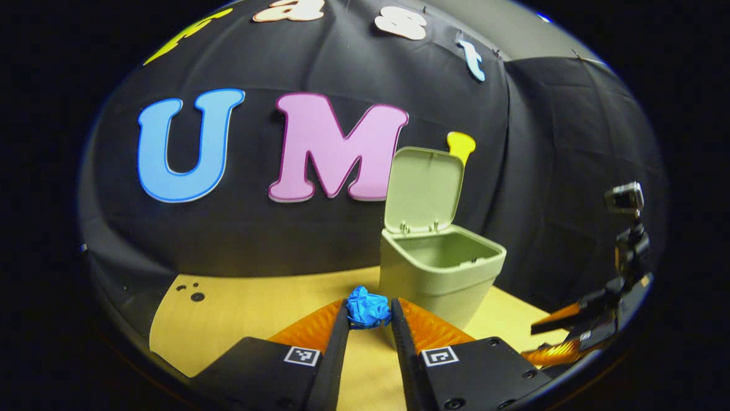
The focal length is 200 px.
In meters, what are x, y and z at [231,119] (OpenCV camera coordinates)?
(-0.302, -0.225, 0.334)

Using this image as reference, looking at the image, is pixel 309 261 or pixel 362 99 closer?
pixel 362 99

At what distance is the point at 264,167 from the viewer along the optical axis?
1.355ft

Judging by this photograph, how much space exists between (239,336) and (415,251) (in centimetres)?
50.9

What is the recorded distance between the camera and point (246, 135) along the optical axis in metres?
0.366

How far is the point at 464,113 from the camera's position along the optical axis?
24.23 inches

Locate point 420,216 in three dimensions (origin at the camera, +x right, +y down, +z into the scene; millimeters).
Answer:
(126, 26, 432)

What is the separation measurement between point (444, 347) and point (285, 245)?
1.758 feet

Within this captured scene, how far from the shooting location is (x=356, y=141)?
485 mm

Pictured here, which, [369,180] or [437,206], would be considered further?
[369,180]

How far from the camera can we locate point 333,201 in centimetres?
52.5

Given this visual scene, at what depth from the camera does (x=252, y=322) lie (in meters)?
0.361

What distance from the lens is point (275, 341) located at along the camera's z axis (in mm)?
67

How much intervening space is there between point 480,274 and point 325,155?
0.433 meters

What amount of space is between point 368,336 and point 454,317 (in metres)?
0.216

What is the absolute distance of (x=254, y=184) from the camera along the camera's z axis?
418 millimetres

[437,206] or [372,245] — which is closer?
[437,206]
